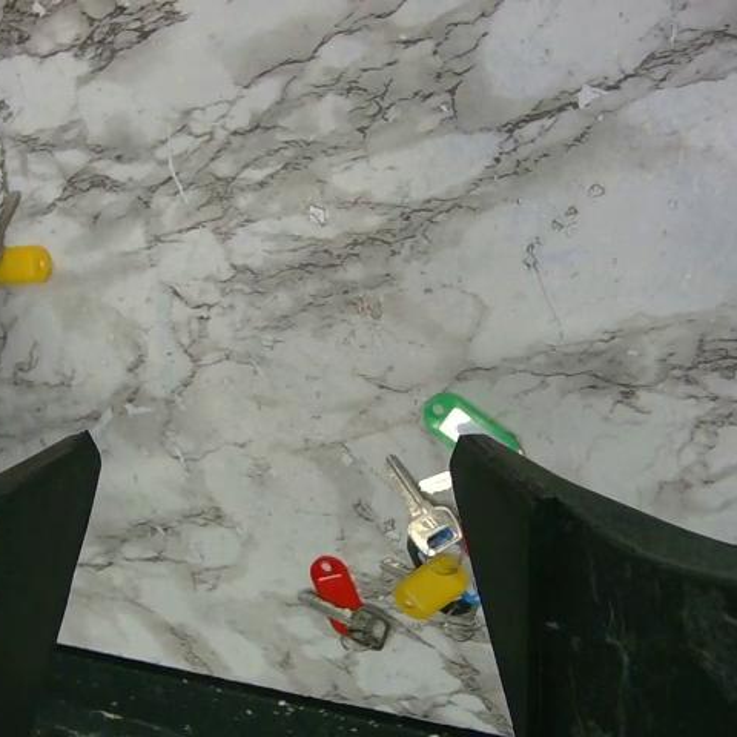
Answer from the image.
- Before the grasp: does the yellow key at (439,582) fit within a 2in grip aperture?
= yep
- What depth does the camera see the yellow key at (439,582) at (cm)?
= 29.7
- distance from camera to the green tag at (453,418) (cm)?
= 28.5
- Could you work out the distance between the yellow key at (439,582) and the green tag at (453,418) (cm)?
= 8.3
